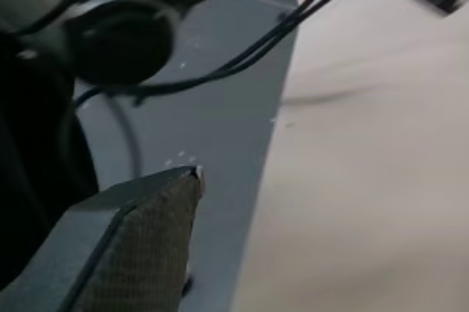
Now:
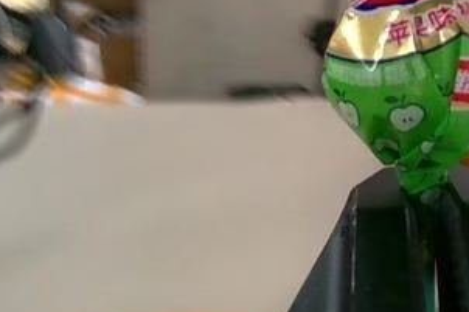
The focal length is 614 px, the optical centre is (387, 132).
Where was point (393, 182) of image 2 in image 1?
on the gripper
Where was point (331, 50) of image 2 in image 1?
moved
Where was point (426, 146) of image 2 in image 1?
moved
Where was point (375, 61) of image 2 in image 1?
out of view
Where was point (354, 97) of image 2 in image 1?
moved
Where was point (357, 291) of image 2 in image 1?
on the gripper
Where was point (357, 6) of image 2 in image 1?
moved
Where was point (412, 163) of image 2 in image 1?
moved
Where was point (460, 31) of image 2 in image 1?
out of view
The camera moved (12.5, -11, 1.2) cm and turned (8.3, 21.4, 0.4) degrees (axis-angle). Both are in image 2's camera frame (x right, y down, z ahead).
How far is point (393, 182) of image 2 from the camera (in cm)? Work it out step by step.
Match in image 1: it moves with the camera, so can't triangulate
Depth: about 8.5 cm
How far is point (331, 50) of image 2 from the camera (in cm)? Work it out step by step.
Match in image 1: it moved, so can't triangulate
Depth: about 8.3 cm
